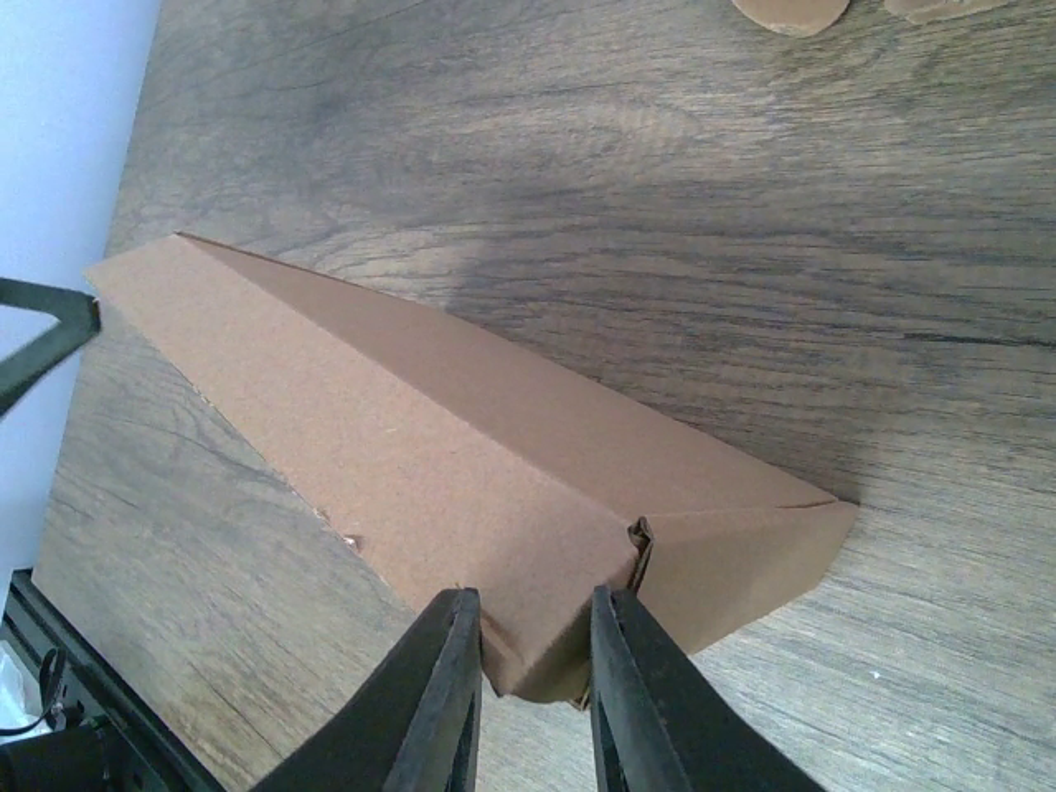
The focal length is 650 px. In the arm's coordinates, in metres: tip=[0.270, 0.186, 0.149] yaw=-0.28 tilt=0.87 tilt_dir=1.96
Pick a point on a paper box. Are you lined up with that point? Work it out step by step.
Paper box: pixel (474, 462)
Spot straight below the gripper: (535, 628)
Error right in the image: about -0.016 m
Error up in the image: about 0.026 m
Image right, in the arm's axes = (cos(yaw), sin(yaw)) = (cos(-0.28), sin(-0.28)) = (0.961, -0.276)
Image up, in the arm's axes = (-sin(yaw), cos(yaw)) = (0.276, 0.961)
Move = error right * image right + error up * image up = -0.016 * (0.961, -0.276) + 0.026 * (0.276, 0.961) = (-0.008, 0.029) m
Target = tip + move = (0.270, 0.186) + (-0.008, 0.029) = (0.262, 0.215) m
Length of the move = sqrt((-0.008)^2 + 0.029^2) = 0.030 m
Lined up (within 0.02 m)? 0.030 >= 0.02, so no
